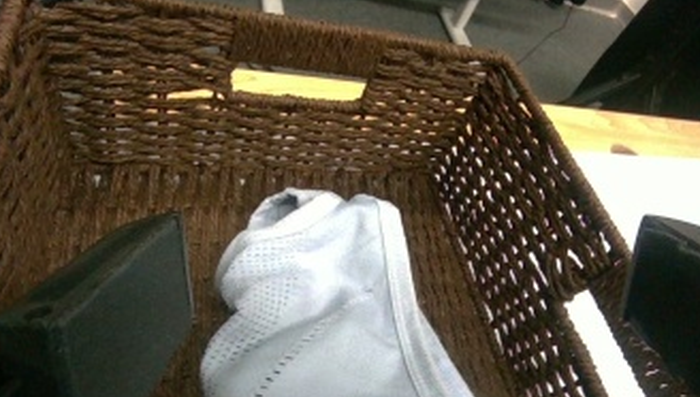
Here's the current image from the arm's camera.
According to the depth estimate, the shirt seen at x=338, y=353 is 20.6 cm from the camera.
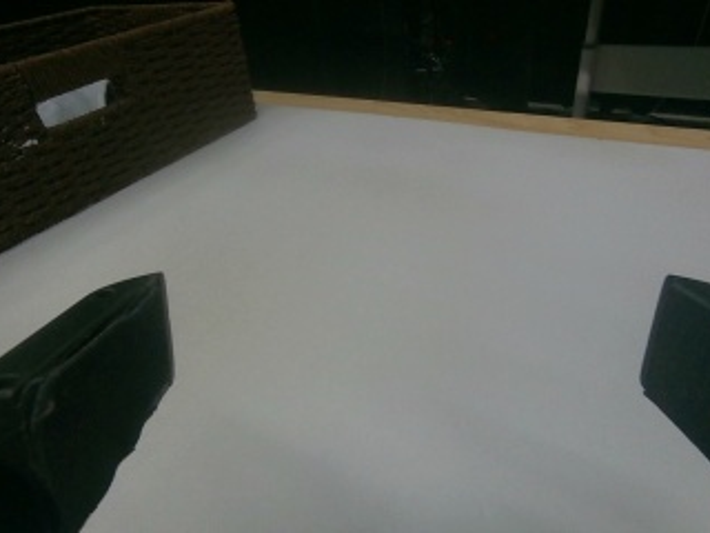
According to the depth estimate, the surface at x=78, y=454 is 6.5 cm from the camera.
